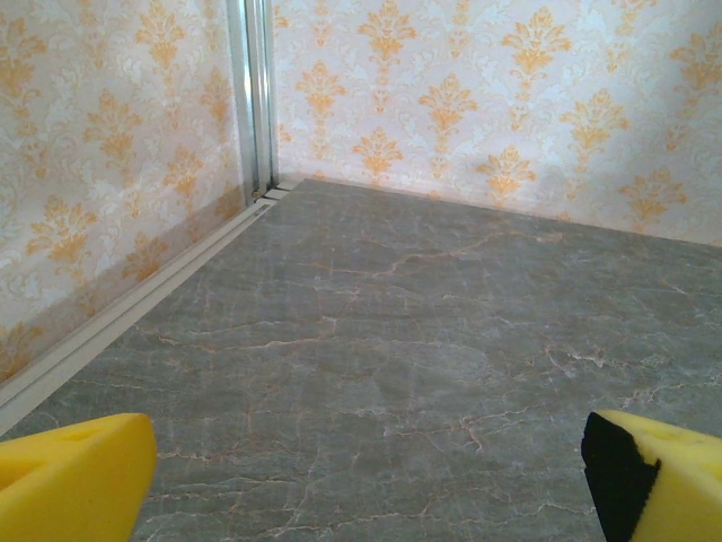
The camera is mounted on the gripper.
Say the depth of point <714, 392>. -> 0.265 m
Camera-to-point <569, 224> range? -> 0.454 m
How far is point <135, 233> from me, looking through this camera? -> 0.402 m
